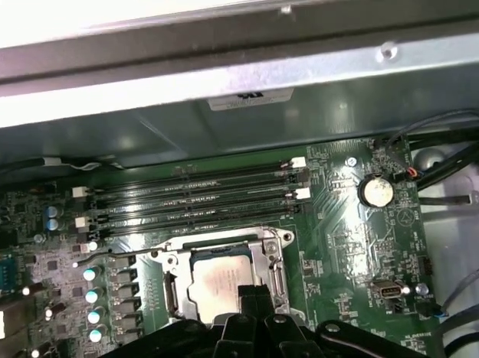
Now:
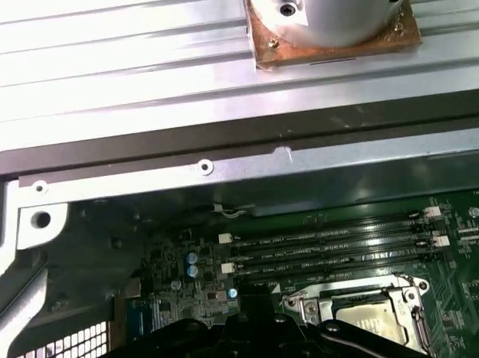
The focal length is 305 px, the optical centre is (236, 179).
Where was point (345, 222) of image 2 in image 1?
[214, 173]
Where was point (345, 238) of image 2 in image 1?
[212, 189]
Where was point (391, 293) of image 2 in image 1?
[250, 245]
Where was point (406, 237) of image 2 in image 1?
[277, 188]
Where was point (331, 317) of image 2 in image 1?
[189, 269]
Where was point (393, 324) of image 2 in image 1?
[249, 275]
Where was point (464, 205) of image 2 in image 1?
[342, 154]
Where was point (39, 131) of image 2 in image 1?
out of view
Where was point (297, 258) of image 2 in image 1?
[162, 210]
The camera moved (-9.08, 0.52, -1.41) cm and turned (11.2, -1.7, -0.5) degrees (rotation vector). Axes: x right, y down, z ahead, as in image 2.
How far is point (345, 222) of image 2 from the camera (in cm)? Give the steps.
Same point in image 1: (214, 173)
Lens distortion: small
With the camera's turn undone = (214, 173) rotated by (-11.2, 1.7, 0.5) degrees = (223, 233)
Parallax in x = 223 - 345 = -122 px
Pixels from centre = 223 - 236 = -13 px
Depth = (focal length × move right - pixels from centre × move ahead) / parallax = (305 × (-9.08) - (-13) × (-1.41)) / (-122) = (-2769.4 - 18.33) / (-122) = -2787.73 / (-122) = 22.9 cm
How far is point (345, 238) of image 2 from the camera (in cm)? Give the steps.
Same point in image 1: (212, 189)
Lens distortion: small
With the camera's turn undone = (212, 189) rotated by (-11.2, 1.7, 0.5) degrees = (220, 250)
Parallax in x = 220 - 345 = -125 px
Pixels from centre = 220 - 236 = -16 px
Depth = (focal length × move right - pixels from centre × move ahead) / parallax = (305 × (-9.08) - (-16) × (-1.41)) / (-125) = (-2769.4 - 22.56) / (-125) = -2791.96 / (-125) = 22.3 cm
